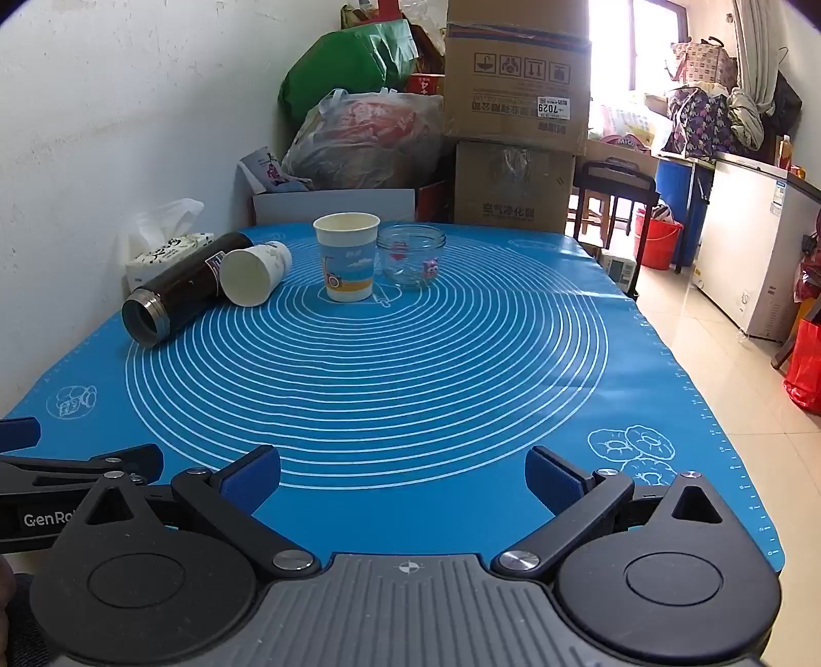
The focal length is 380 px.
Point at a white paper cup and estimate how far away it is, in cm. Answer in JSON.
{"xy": [346, 237], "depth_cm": 36.0}
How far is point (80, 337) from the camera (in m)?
0.367
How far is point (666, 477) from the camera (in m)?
0.203
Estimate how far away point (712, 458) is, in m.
0.210
